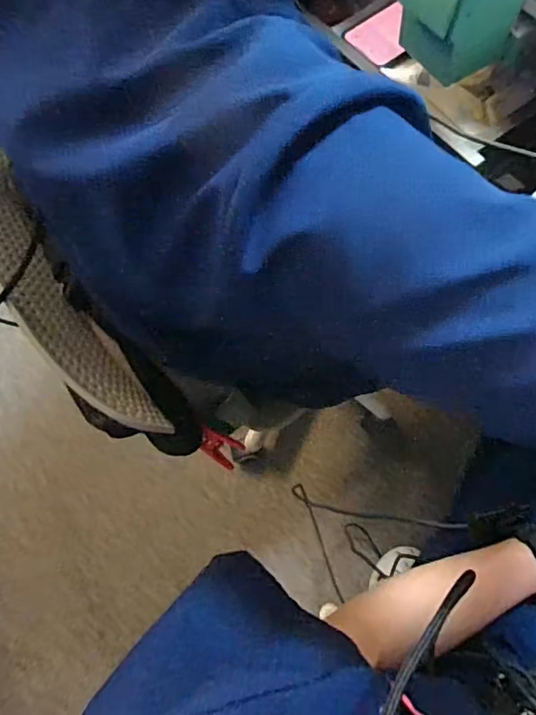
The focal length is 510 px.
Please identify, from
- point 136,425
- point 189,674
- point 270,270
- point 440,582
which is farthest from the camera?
point 440,582

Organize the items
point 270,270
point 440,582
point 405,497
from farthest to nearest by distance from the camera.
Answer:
point 405,497 > point 440,582 > point 270,270

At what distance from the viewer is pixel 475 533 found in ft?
1.787

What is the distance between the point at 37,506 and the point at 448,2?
1013 mm

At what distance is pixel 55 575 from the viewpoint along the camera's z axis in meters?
0.999

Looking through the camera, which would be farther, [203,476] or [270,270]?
[203,476]

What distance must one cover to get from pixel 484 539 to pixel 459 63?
473 millimetres

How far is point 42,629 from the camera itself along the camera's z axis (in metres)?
0.972

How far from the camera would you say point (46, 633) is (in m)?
0.972

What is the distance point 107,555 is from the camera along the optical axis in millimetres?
1018

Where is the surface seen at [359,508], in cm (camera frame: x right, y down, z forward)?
(18.4, 28.2, 101.4)

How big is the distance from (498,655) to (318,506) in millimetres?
561

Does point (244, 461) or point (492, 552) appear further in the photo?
point (244, 461)

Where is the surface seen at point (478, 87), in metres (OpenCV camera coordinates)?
(0.231, -0.295, 0.499)

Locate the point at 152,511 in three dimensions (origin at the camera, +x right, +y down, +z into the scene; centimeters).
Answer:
(-20.4, 27.6, 103.2)

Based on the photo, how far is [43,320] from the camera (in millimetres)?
437

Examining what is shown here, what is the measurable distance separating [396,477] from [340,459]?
0.117m

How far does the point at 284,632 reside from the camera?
0.311 m

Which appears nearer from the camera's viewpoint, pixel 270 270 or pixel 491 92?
pixel 270 270

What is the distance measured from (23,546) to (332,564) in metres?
0.543

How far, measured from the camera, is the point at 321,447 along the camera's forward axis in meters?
1.052

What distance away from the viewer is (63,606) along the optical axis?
3.247 ft

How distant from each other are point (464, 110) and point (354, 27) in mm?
171
